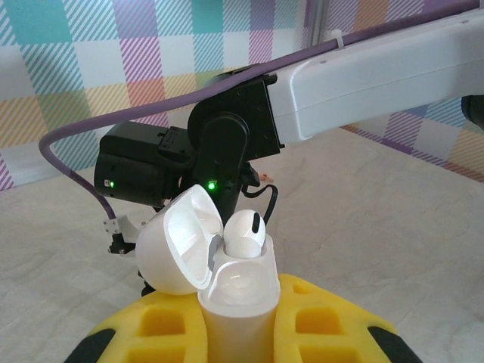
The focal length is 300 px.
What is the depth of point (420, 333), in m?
0.347
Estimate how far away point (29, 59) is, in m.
0.534
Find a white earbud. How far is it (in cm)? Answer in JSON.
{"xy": [244, 231], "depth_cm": 9.8}
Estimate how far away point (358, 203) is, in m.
0.568
